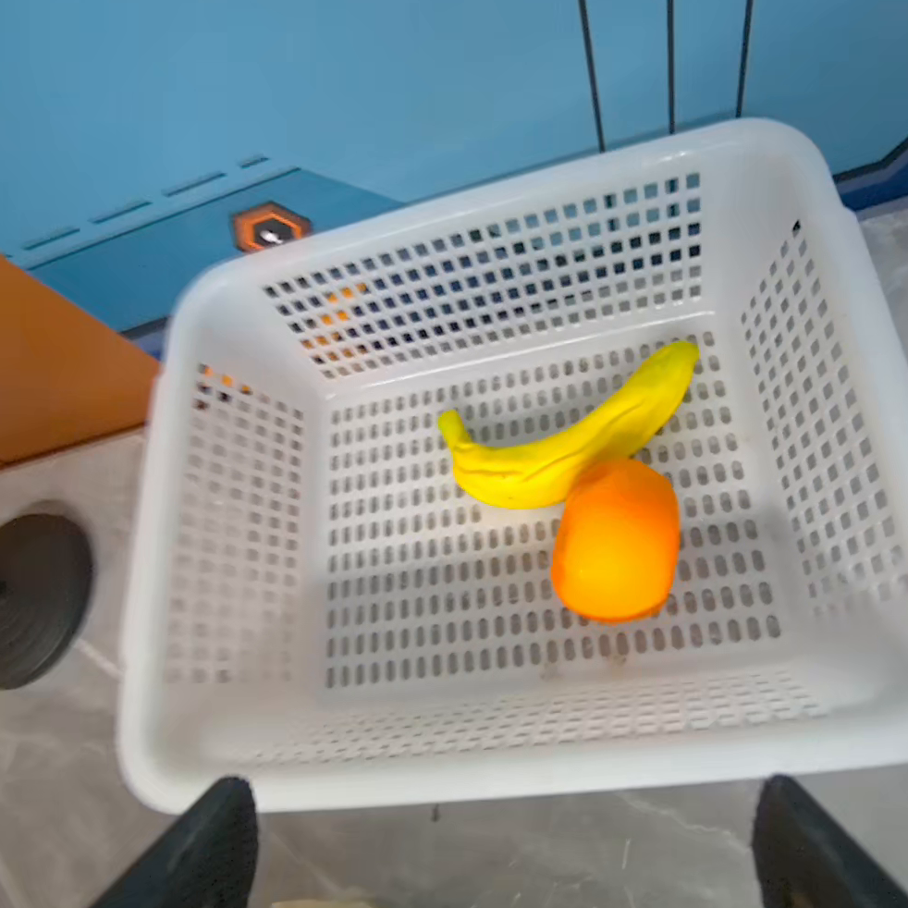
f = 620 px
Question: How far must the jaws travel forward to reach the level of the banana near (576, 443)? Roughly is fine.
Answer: 24 cm

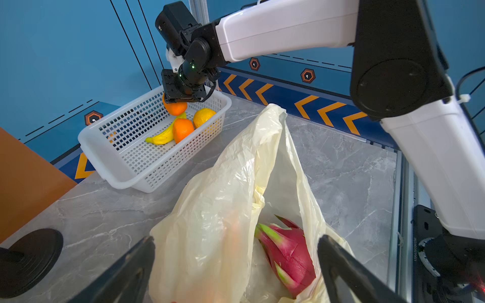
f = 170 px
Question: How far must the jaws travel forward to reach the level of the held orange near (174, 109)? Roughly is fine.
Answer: 41 cm

